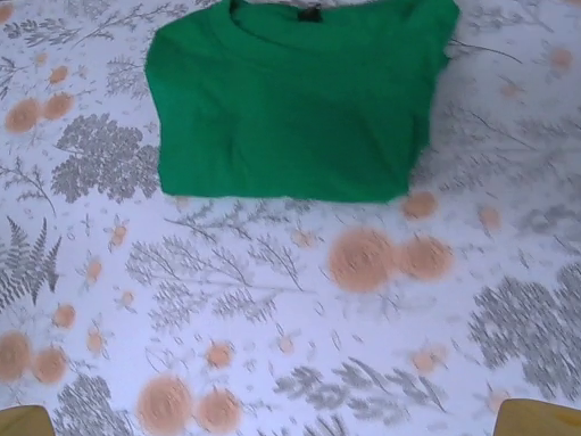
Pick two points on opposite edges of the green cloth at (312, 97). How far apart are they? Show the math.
Real size: about 19.4 cm
Edge pixels: (156, 108), (434, 89)
Apparent size = sqrt((434 - 156)^2 + (108 - 89)^2) = 279 px
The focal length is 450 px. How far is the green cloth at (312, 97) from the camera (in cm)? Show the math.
Depth = focal length * real size / apparent size = 450 * 19.4 / 279 = 31.3 cm
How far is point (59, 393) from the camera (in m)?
0.34
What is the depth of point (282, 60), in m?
0.30
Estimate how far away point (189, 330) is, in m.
0.33
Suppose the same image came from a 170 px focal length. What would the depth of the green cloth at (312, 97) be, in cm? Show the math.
Depth = focal length * real size / apparent size = 170 * 19.4 / 279 = 11.8 cm
